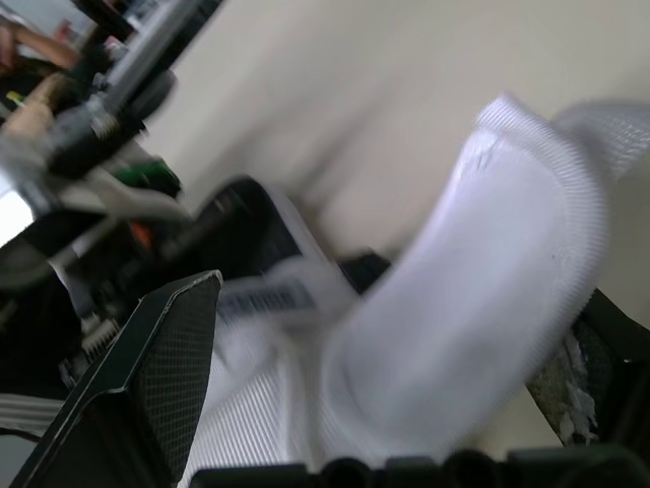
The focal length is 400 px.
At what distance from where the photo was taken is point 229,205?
0.168 m

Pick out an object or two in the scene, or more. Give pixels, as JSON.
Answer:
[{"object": "strap", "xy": [477, 295]}]

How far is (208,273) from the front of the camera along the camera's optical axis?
0.097 m

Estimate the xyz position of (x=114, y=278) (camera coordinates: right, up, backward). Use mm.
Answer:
(-86, -13, -157)

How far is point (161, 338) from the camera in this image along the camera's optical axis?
70 millimetres

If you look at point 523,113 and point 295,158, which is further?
point 295,158

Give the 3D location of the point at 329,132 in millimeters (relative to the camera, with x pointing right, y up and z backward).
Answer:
(1, 65, -223)

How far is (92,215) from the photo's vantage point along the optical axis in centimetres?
14.6

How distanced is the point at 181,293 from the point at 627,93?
14.3 cm

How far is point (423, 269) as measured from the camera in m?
0.099

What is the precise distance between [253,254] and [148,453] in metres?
0.123

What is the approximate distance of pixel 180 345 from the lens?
0.250 ft

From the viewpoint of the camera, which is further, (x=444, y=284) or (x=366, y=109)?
(x=366, y=109)

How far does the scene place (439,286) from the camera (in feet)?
0.311

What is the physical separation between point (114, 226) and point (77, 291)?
31 mm

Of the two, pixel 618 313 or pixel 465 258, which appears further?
pixel 465 258

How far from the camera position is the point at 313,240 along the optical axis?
0.186 m

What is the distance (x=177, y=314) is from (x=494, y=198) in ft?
0.239
